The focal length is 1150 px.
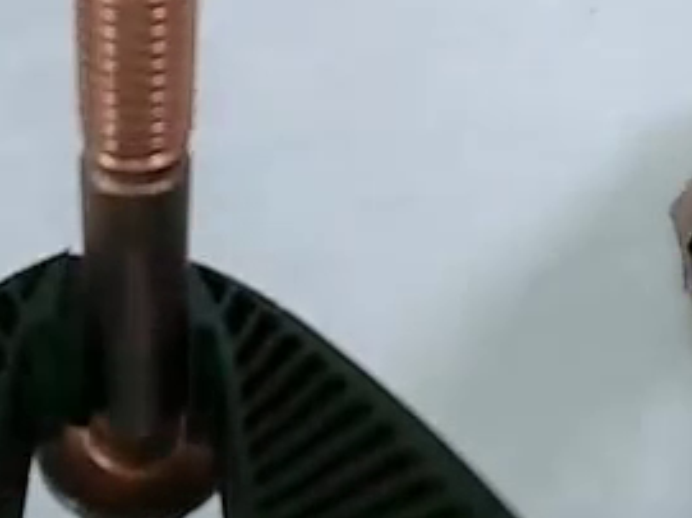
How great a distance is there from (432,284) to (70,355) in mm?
95

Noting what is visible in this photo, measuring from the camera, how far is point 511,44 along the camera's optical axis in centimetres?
18.5

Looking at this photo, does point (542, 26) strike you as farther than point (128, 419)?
Yes

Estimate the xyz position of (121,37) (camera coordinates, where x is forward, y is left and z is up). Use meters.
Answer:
(0.096, 0.019, 0.019)

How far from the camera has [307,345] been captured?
0.115m

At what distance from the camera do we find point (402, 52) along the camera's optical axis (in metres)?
0.176

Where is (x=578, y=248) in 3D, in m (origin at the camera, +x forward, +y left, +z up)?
(0.212, -0.041, 0.002)

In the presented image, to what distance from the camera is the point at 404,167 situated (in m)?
0.187

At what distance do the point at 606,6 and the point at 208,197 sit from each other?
0.072 meters

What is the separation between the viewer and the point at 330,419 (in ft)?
0.347

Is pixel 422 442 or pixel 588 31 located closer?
pixel 422 442

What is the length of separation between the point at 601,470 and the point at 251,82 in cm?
12.2

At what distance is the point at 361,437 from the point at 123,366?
28 millimetres

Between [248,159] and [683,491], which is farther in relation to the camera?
[683,491]

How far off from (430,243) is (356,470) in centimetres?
10.0

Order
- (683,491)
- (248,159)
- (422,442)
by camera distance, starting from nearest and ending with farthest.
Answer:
(422,442) → (248,159) → (683,491)

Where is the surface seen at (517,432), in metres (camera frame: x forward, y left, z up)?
(0.229, -0.032, -0.032)

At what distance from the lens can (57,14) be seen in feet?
0.488

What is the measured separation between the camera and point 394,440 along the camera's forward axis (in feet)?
0.340

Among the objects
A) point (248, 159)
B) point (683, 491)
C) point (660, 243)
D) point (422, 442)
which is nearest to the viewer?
point (422, 442)

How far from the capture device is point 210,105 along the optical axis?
16.6 cm

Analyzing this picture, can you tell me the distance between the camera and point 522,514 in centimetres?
24.2

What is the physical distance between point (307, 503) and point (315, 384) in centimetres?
1.6
